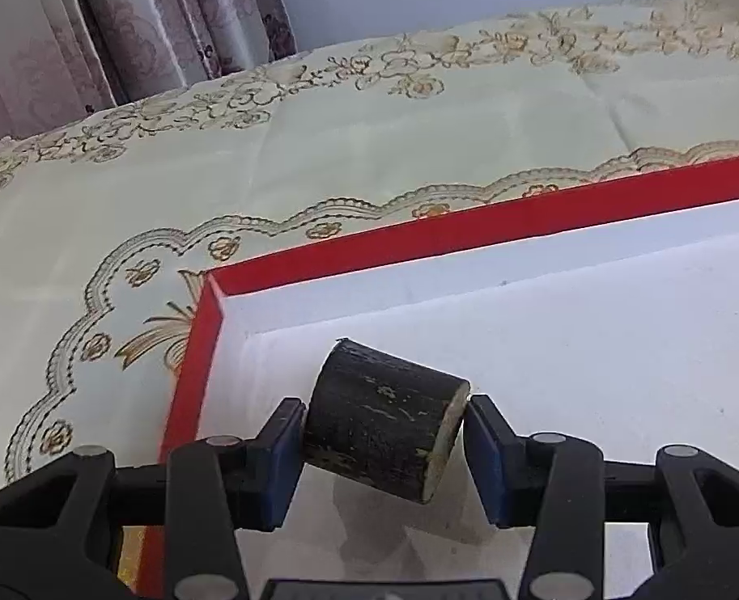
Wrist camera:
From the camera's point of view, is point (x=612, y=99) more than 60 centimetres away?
no
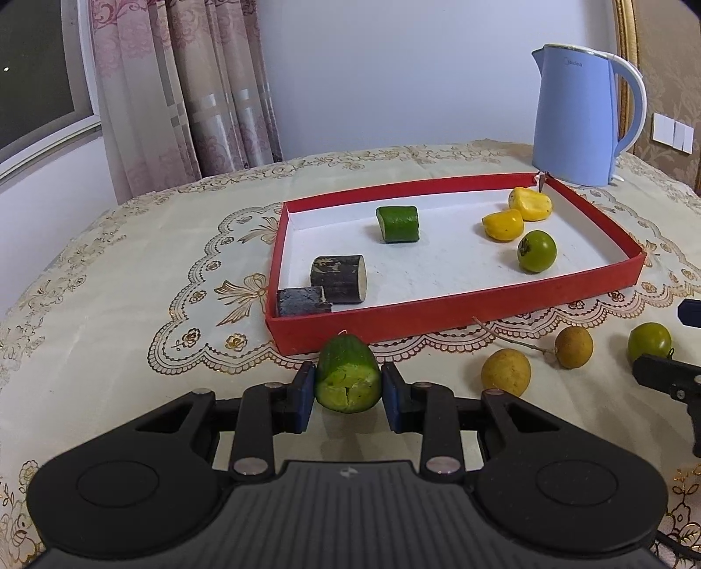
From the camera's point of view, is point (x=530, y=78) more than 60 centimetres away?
yes
